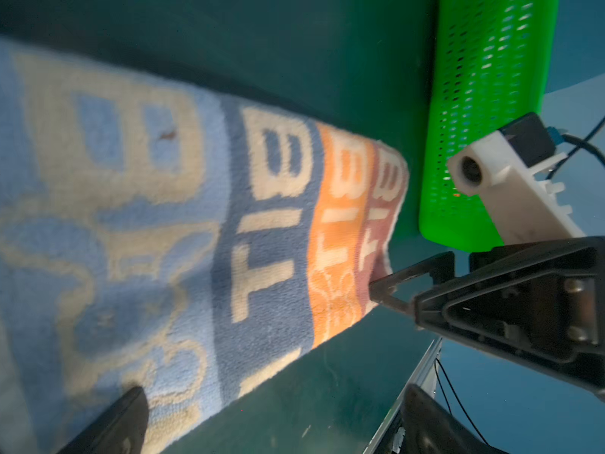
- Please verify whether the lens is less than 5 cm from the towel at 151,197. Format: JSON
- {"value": false}
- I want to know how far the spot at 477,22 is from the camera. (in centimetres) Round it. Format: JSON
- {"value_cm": 28}
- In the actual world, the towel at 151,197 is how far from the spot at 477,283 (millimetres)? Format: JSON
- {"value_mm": 158}
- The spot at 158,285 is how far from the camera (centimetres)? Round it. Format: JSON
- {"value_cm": 9}
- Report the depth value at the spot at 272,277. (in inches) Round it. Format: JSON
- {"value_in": 5}
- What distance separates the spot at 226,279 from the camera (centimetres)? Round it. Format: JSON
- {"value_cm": 11}
